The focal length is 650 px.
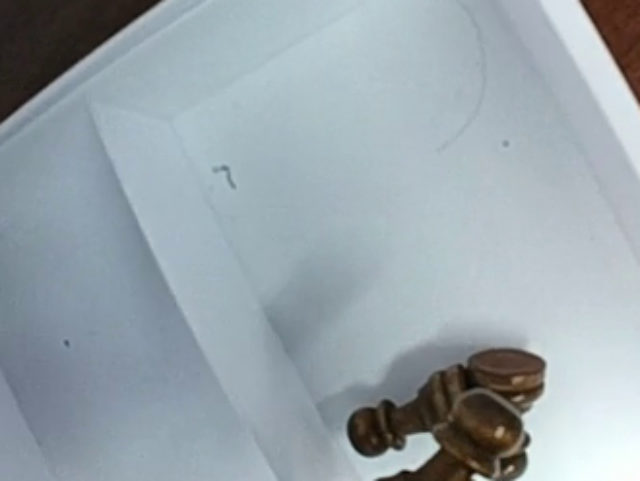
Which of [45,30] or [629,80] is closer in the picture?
[629,80]

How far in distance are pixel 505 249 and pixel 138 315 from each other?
8.6cm

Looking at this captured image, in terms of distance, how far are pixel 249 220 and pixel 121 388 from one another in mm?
55

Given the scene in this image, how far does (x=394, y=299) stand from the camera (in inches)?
5.43

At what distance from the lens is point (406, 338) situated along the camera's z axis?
0.453ft

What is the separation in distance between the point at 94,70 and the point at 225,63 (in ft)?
0.10

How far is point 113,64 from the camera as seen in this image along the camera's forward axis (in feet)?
0.36

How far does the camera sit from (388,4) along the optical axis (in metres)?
0.13

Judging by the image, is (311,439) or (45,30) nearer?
(311,439)

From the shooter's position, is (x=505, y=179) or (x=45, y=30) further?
(x=45, y=30)

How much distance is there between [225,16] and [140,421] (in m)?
0.10

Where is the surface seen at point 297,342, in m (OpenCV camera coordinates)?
(-0.005, 0.023, 0.144)

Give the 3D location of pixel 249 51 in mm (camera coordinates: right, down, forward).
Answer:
(-15, -39, 130)

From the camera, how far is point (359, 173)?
13.7 cm

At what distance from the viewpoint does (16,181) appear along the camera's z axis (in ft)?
0.44

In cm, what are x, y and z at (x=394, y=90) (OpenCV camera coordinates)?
(1.6, -3.2, 13.4)

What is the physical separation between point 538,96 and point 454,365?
0.06 m

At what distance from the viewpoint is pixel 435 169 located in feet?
0.44

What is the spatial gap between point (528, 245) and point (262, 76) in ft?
0.22

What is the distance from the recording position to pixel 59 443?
16.4cm

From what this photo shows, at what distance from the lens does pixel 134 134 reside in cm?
12.9
